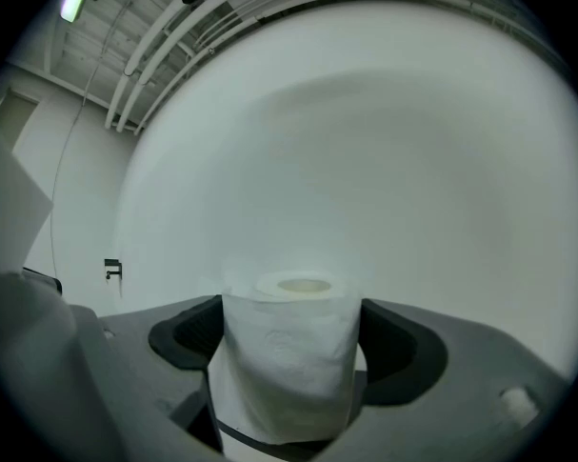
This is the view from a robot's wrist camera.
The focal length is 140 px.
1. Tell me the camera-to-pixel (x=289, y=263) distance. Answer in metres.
0.148 meters
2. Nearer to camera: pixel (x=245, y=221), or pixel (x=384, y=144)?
pixel (x=384, y=144)
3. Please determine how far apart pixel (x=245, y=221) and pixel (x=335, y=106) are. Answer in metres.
0.198 meters
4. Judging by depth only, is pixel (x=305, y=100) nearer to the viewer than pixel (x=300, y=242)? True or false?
false
